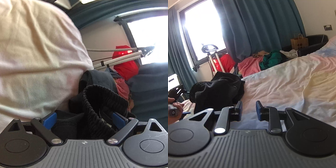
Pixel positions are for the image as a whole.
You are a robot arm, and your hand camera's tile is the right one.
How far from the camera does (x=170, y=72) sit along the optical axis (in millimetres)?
1490

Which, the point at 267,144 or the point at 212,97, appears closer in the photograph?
the point at 267,144

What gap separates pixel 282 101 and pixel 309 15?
182.5cm

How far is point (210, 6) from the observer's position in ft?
4.318

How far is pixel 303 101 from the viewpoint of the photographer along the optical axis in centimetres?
29.4

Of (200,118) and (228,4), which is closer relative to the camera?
(200,118)

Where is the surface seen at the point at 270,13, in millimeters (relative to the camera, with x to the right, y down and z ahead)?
(358, -1294, 1398)

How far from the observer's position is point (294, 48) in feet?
4.867

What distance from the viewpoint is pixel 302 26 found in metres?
1.541

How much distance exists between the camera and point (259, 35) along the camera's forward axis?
5.048 ft

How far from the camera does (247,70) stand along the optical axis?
1.376 m

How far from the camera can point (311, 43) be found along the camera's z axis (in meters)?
1.359

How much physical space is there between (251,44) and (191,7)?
1.640 m

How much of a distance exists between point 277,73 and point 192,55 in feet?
5.915

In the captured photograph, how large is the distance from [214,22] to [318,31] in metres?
1.931

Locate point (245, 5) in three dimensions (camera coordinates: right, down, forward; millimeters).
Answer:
(-96, -1408, 1294)

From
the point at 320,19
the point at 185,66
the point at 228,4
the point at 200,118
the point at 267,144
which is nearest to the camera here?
the point at 267,144
